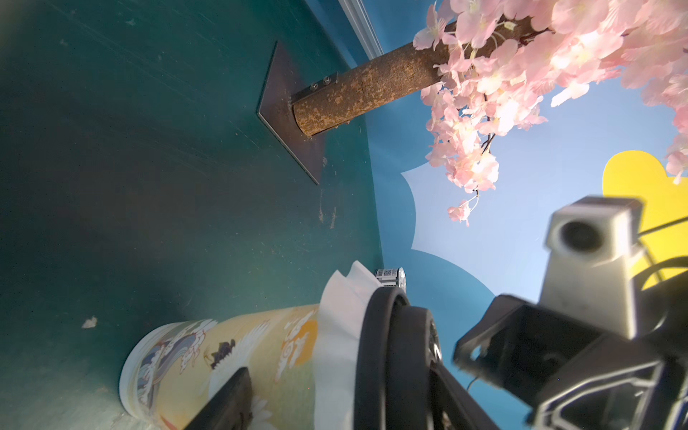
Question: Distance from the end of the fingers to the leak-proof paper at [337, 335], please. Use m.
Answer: 0.021

